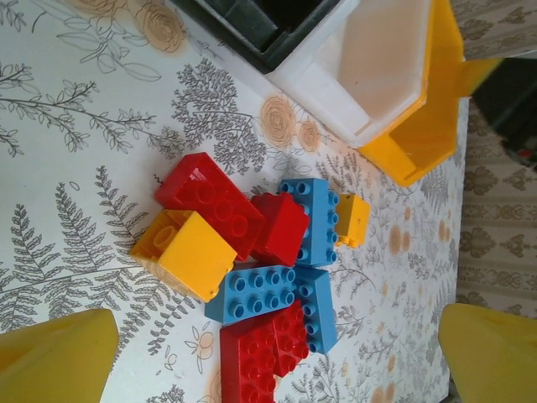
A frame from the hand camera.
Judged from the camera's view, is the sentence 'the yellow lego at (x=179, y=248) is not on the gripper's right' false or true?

True.

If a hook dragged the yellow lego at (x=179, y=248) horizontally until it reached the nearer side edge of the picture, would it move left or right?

Left.

